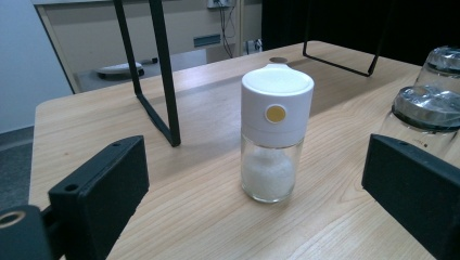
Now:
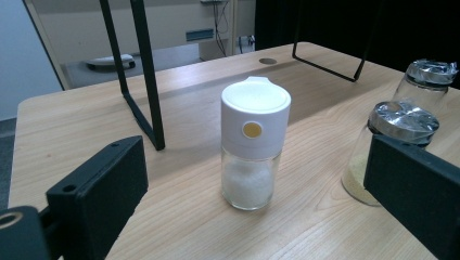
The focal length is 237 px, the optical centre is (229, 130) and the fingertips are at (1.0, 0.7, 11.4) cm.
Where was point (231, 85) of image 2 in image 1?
[250, 72]
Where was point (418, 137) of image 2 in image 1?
[449, 119]
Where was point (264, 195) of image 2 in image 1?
[286, 186]
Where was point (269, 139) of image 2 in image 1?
[293, 123]
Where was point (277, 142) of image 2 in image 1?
[300, 127]
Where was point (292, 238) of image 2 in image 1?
[317, 231]
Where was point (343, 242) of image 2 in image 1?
[372, 233]
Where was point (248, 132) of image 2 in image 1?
[272, 116]
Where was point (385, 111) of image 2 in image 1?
[411, 94]
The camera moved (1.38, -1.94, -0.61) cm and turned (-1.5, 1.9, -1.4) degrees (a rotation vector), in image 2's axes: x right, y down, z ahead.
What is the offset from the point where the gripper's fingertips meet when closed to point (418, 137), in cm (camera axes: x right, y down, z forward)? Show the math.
In image 1: (449, 119)
Lens distortion: small
Without the rotation = (449, 119) rotated by (1.5, -1.9, 1.4) degrees = (435, 118)
Parallax in y = 118 - 137 = -19 px
Pixels from centre = 118 - 130 = -12 px
Depth = (focal length * move down - pixels from centre * move ahead) / parallax = (237 * (-1.94) - (-12) * (-0.61)) / (-19) = (-459.78 - 7.32) / (-19) = -467.1 / (-19) = 24.6 cm
Right of the camera ~ 19.8 cm
Down from the camera ~ 0.7 cm
Offset = (right, down, depth) - fingertips = (19.8, 0.7, 24.6) - (1.0, 0.7, 11.4) = (18.8, 0.0, 13.2) cm
Between the fingers? no
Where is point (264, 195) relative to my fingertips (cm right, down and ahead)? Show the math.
In image 1: (286, 186)
Lens distortion: small
Without the rotation = (286, 186) rotated by (1.5, -1.9, 1.4) degrees = (276, 180)
Parallax in y = 180 - 195 = -15 px
Pixels from centre = 180 - 130 = 50 px
Depth = (focal length * move down - pixels from centre * move ahead) / parallax = (237 * (-1.94) - 50 * (-0.61)) / (-15) = (-459.78 - (-30.5)) / (-15) = -429.28 / (-15) = 28.6 cm
Right of the camera = (x - centre x) * depth / focal length = (264 - 229) * 28.6 / 237 = 4.2 cm
Down from the camera = (y - centre y) * depth / focal length = (195 - 130) * 28.6 / 237 = 7.8 cm
Offset = (right, down, depth) - fingertips = (4.2, 7.8, 28.6) - (1.0, 0.7, 11.4) = (3.2, 7.1, 17.2) cm
Between the fingers? no
